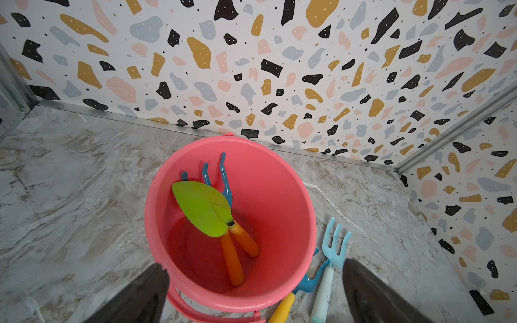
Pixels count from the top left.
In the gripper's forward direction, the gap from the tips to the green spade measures 13.9 centimeters.
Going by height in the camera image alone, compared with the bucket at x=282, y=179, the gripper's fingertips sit lower.
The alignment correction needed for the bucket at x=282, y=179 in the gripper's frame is 4.3 centimeters right and 5.8 centimeters down.
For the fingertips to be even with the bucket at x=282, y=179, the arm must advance 18.9 centimeters.
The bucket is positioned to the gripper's right.
